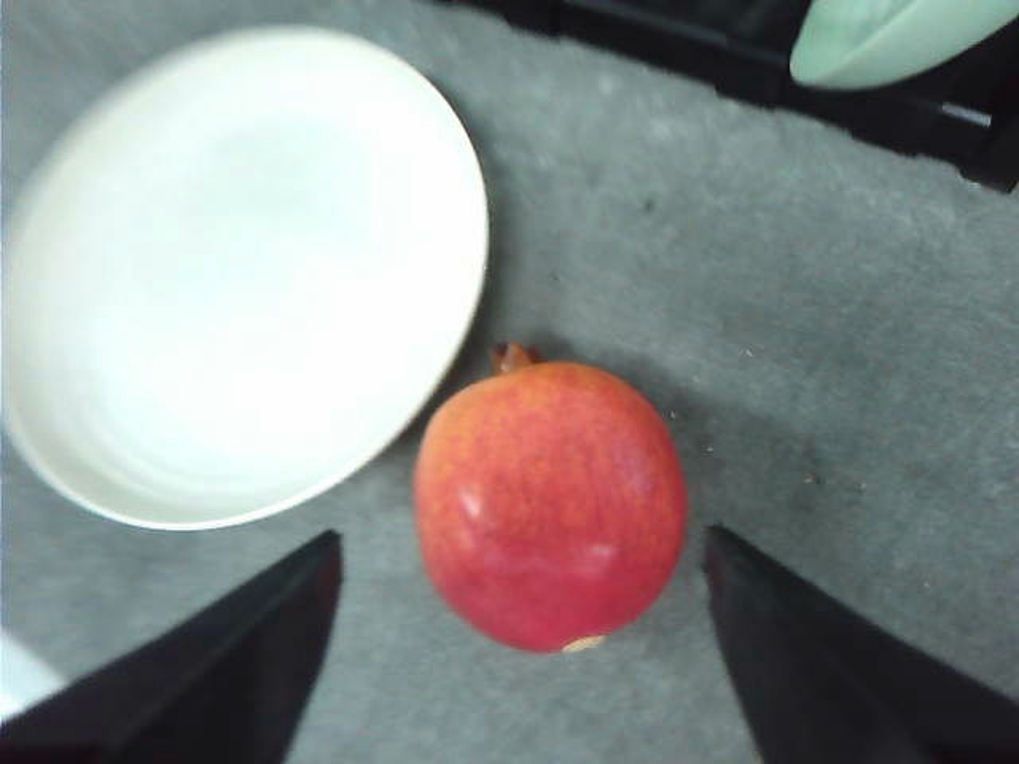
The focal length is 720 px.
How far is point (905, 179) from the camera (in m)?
0.25
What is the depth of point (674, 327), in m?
0.25
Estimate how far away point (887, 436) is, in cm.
22.8
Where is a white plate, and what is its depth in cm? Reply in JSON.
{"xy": [249, 245], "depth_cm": 29.4}
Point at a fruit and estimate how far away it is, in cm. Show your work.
Location: (550, 489)
Edge pixels: (508, 643), (589, 366)
Size in pixels = sqrt((589 - 508)**2 + (643 - 366)**2) = 289 px
Real size ~ 7.4 cm
Depth = focal length * real size / size in pixels = 720 * 7.4 / 289 = 18.4 cm
